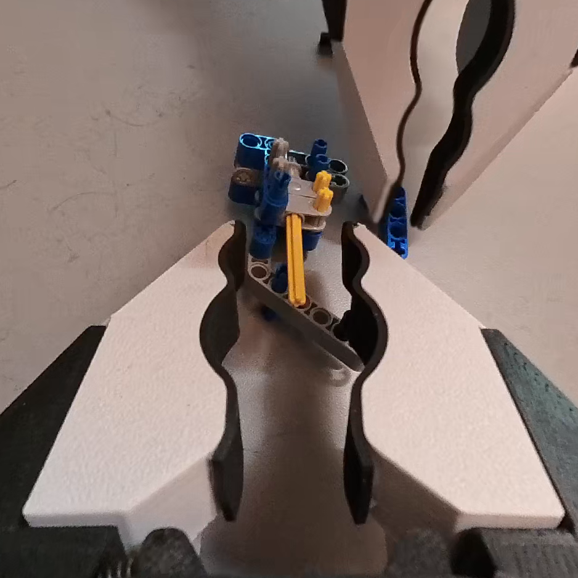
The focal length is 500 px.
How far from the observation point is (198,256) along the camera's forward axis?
0.11 m

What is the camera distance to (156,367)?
8.5 cm

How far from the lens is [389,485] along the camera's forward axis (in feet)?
0.23

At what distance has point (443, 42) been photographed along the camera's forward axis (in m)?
0.22

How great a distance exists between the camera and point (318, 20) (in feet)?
0.71

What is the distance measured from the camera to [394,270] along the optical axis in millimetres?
109

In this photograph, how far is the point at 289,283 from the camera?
0.14 meters

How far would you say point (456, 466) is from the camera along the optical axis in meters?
0.07
